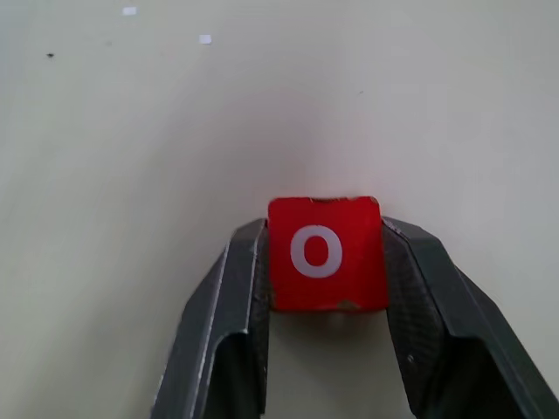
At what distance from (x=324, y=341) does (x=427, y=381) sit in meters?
0.033

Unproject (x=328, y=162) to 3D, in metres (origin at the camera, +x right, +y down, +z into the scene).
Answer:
(0.018, -0.015, 0.114)

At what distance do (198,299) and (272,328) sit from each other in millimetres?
35

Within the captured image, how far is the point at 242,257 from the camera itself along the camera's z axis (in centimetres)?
7.8

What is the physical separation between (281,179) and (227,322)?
5.9 cm

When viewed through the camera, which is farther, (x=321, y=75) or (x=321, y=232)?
(x=321, y=75)

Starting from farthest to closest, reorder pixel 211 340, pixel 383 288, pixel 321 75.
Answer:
pixel 321 75, pixel 383 288, pixel 211 340

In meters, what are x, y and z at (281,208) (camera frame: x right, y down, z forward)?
(0.002, 0.000, 0.100)

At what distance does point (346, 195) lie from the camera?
0.357 feet

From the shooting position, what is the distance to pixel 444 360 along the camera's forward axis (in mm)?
62

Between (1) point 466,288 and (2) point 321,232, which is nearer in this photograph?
(1) point 466,288

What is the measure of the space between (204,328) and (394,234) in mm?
52

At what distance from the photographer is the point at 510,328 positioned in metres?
0.061

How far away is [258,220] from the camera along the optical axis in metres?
0.101

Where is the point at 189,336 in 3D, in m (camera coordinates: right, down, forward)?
(-0.016, 0.023, 0.062)

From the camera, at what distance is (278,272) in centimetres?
9.4

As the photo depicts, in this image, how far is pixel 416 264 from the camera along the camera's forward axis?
7.2 centimetres

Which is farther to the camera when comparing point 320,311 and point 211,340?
point 320,311

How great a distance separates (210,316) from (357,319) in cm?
4.9

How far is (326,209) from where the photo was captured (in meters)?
0.099

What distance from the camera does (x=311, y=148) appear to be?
116 mm

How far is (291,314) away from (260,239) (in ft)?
0.083

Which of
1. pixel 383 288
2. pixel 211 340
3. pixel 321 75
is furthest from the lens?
pixel 321 75
